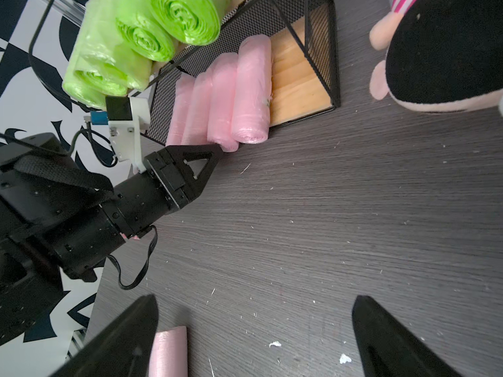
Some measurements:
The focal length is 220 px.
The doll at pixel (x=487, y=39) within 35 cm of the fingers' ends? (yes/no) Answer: yes
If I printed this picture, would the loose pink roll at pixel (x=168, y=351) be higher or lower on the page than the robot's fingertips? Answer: lower
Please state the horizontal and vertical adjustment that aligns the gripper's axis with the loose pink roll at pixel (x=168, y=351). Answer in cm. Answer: 12.1 cm to the left, 23.7 cm down
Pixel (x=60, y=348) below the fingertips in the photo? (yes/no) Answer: yes
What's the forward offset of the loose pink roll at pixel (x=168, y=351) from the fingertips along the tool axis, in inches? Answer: 4.2 in
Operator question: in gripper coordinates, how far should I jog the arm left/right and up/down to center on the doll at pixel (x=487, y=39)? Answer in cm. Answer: 13.2 cm to the right, 9.7 cm up
